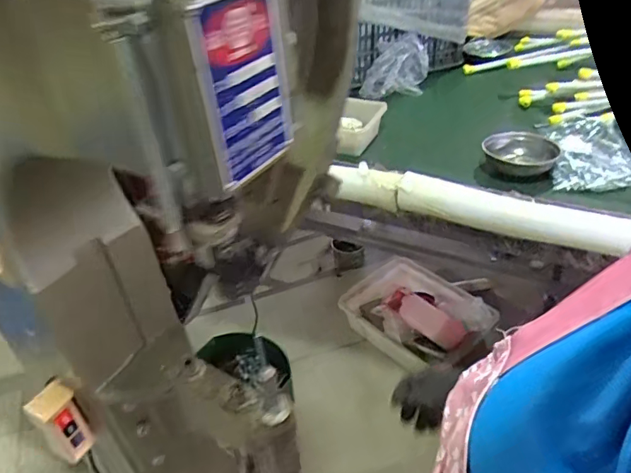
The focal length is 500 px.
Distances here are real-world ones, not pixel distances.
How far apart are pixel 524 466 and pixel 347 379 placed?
61.14 inches

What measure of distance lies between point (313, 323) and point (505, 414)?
1.824 m

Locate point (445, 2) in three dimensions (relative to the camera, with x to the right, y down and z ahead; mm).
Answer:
(395, -711, 1525)

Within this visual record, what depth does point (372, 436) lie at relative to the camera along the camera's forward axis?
1.555 meters

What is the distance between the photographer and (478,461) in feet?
0.855

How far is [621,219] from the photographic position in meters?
0.896

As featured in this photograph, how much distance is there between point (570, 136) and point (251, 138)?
1.018m

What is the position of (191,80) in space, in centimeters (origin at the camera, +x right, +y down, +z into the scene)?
(-8.5, -10.7, 34.4)

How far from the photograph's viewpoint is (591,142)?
42.61 inches

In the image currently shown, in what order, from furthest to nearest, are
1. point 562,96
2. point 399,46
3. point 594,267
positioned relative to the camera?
point 399,46 → point 562,96 → point 594,267

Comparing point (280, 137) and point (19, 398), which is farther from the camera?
point (19, 398)

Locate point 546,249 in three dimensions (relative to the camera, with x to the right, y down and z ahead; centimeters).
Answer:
(44.5, 2.5, 96.6)

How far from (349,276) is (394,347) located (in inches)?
23.44

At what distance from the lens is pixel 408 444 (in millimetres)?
1524

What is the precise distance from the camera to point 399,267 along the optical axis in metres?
2.173

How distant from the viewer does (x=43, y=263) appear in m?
0.526

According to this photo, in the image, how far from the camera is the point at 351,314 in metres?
1.880

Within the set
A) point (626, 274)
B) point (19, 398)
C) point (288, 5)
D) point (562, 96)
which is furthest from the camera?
point (19, 398)

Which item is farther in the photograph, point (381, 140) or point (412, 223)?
point (381, 140)

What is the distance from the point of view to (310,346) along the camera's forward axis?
193.0cm

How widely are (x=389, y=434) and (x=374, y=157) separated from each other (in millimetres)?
864

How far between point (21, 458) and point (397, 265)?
5.046ft

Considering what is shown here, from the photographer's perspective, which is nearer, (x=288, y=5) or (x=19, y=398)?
(x=288, y=5)
